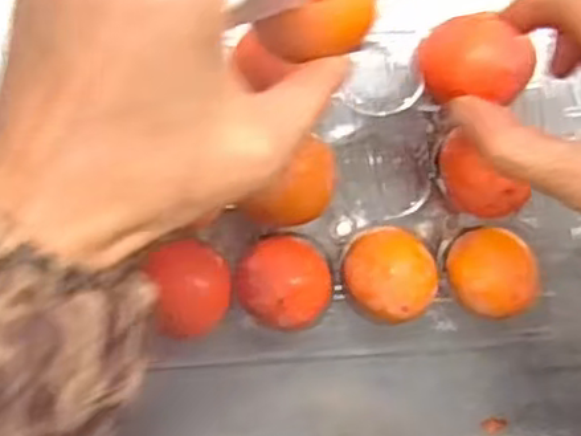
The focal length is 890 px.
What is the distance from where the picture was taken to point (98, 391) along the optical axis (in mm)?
228

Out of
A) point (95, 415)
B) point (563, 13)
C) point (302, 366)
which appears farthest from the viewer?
point (302, 366)

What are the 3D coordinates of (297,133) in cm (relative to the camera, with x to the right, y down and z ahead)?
(0.2, -2.5, 26.1)

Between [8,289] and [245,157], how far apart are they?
72 mm

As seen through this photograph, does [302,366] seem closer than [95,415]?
No

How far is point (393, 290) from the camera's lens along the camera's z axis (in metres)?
0.378

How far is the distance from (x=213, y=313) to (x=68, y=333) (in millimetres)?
165

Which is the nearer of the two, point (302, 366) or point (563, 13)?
point (563, 13)

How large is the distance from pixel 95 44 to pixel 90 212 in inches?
1.75

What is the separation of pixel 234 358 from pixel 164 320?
2.71 inches

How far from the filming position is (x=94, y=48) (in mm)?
227

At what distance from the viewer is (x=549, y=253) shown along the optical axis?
0.445 m

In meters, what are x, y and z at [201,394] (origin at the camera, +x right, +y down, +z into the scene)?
(-0.042, 0.081, 0.425)

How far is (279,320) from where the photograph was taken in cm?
37.1

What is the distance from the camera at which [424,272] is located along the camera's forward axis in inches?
14.89

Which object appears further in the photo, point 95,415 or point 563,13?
point 563,13

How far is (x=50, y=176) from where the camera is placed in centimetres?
23.4

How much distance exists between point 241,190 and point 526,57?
5.17 inches

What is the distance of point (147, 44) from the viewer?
22.7 centimetres

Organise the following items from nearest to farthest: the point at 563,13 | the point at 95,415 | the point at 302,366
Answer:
1. the point at 95,415
2. the point at 563,13
3. the point at 302,366

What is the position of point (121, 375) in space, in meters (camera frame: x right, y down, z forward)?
(-0.044, 0.040, 0.234)

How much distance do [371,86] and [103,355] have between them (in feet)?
0.728

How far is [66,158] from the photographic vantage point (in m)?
0.234
